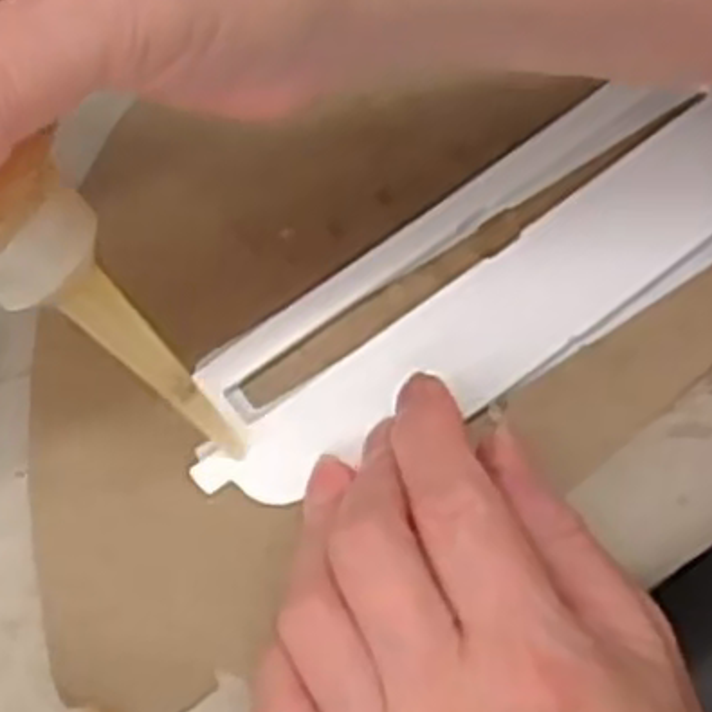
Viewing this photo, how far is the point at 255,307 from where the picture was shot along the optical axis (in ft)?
1.06

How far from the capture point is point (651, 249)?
33.6 centimetres

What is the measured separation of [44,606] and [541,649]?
0.12 m

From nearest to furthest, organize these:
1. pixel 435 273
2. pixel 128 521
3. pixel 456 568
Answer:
pixel 456 568 → pixel 128 521 → pixel 435 273

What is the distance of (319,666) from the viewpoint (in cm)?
25.6

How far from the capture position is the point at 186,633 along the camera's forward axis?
28.3cm

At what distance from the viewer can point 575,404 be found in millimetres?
315

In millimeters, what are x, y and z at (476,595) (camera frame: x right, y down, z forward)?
(25, 50, 252)

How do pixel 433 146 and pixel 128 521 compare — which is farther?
pixel 433 146

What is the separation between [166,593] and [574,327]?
5.01 inches

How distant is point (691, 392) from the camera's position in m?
0.32

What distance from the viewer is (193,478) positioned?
0.977 feet

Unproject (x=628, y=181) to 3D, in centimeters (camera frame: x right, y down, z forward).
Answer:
(7.2, -4.6, 34.2)

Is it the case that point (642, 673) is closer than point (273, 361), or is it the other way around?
point (642, 673)

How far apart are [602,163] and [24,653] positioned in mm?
202

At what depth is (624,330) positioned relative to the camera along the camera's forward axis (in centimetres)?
32.7

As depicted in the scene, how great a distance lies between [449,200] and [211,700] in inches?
5.86

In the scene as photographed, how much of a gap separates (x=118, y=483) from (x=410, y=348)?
8.2 cm

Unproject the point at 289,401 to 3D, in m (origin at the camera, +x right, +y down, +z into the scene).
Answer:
(-0.017, 0.012, 0.307)

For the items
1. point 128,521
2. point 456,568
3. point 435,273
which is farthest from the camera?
point 435,273

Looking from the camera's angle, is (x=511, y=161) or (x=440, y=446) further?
(x=511, y=161)

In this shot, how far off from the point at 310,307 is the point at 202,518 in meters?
0.07

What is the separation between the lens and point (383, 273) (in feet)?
1.08
